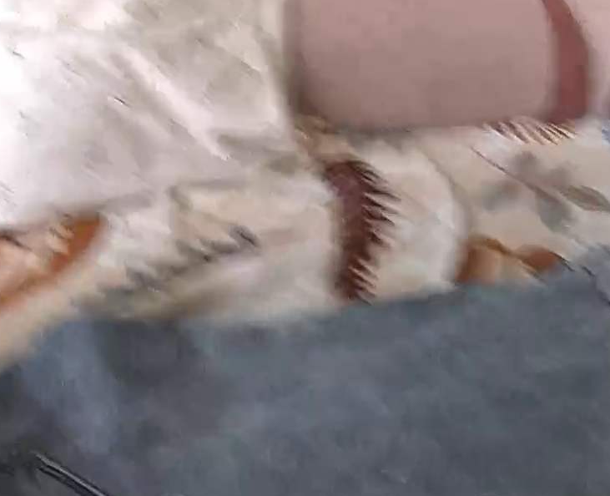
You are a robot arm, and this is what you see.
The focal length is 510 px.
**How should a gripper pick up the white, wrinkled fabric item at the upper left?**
Pinch a fold gently and lift slowly.

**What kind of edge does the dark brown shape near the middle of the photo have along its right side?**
Its right side has a jagged, saw-toothed edge.

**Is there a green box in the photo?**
No, there isn't.

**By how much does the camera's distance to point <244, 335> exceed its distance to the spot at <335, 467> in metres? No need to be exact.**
0.05 m

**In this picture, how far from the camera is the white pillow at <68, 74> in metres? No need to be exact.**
0.34 m

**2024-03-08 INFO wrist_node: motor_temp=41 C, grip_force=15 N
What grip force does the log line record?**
The log line records a grip force of 15 N.

